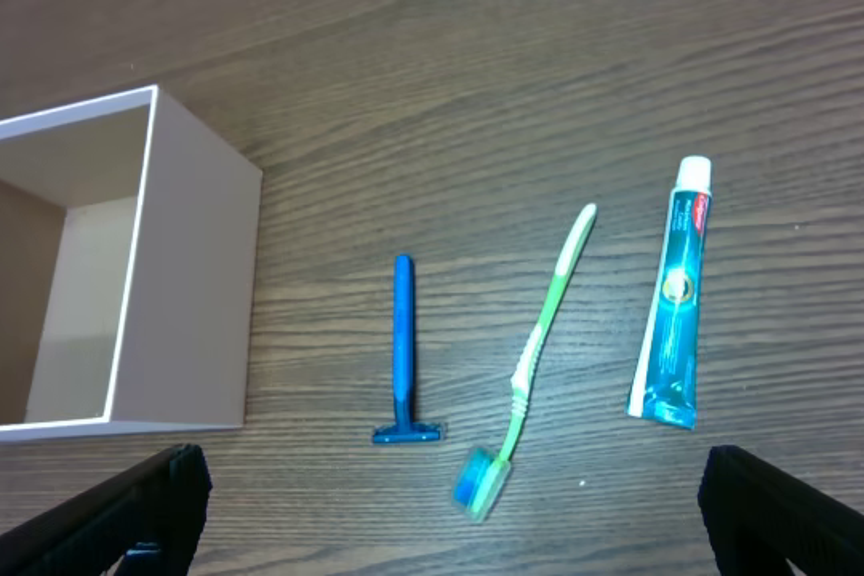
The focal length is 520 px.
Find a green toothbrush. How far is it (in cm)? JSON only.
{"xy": [485, 471], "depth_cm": 27.5}
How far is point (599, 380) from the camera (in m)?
0.285
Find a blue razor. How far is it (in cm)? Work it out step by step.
Position in the image: (410, 431)
Edges: (408, 255), (408, 442)
Span in pixels = 442 − 255 = 187 px
Actual span ≈ 11.2 cm
Depth = focal length × actual span / span in pixels = 520 × 11.2 / 187 = 31.1 cm
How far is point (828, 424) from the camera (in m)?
0.252
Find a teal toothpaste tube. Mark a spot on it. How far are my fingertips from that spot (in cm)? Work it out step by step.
Where the fingertips would meet: pixel (445, 476), depth ≈ 9.5 cm
Teal toothpaste tube: pixel (663, 397), depth ≈ 26.4 cm
Ahead = object depth − fingertip depth = 26.4 − 9.5 = 16.9 cm
Right of the fingertips ≈ 11.1 cm
Down from the fingertips ≈ 2.2 cm
Straight-line distance = √(ahead² + right² + down²) = √(16.9² + 11.1² + 2.2²) = 20.3 cm
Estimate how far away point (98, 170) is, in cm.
37.3
